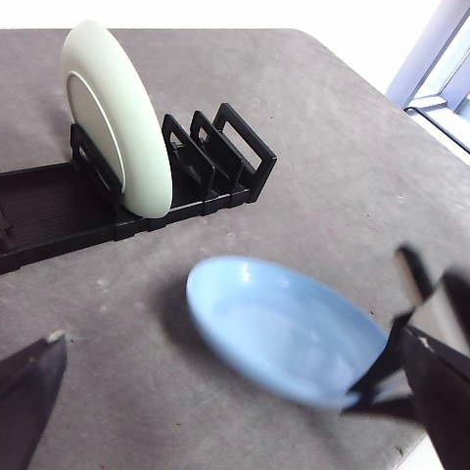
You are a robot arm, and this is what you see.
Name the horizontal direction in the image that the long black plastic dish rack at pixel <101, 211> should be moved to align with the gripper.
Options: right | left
right
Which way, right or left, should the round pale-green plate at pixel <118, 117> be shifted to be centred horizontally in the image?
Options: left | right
right
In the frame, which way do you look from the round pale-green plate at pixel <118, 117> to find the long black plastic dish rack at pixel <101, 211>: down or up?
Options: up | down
down
